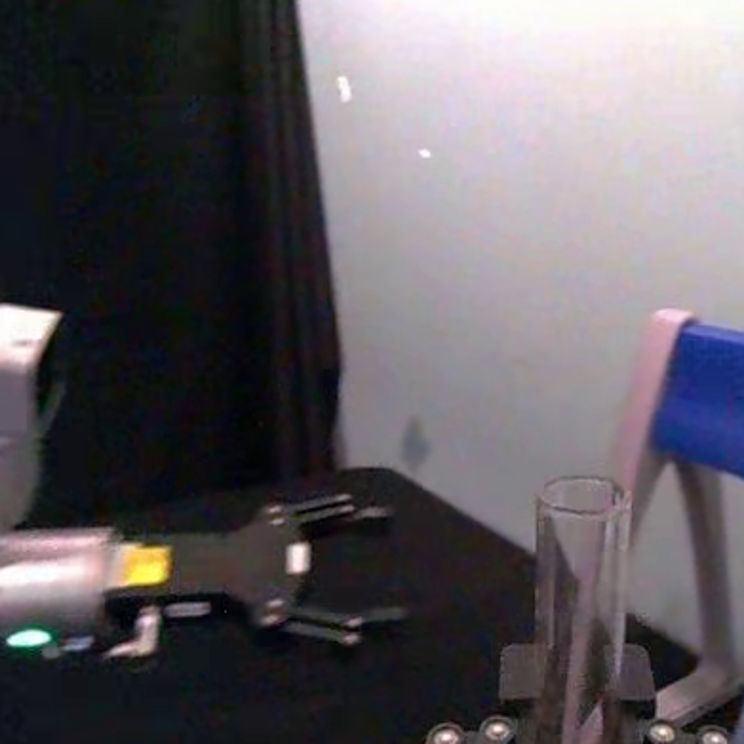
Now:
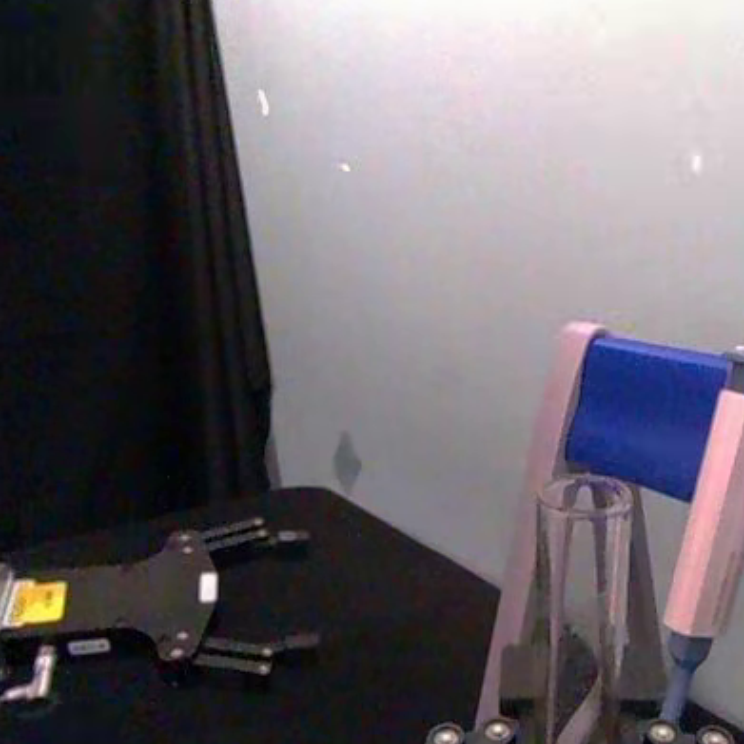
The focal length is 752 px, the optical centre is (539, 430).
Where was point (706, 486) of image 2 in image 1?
out of view
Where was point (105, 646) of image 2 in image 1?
[202, 609]
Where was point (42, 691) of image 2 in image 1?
[148, 649]
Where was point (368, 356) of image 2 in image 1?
[441, 341]
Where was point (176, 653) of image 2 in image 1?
[268, 620]
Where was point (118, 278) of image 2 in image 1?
[201, 260]
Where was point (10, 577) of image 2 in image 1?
[119, 540]
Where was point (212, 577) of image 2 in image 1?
[300, 549]
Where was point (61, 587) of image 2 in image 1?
[165, 551]
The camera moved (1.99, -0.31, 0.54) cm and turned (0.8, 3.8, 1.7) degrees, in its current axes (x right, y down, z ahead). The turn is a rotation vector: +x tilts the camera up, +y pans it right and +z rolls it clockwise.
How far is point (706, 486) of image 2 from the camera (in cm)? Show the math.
In image 1: out of view, so can't triangulate
Depth ≈ 29.8 cm
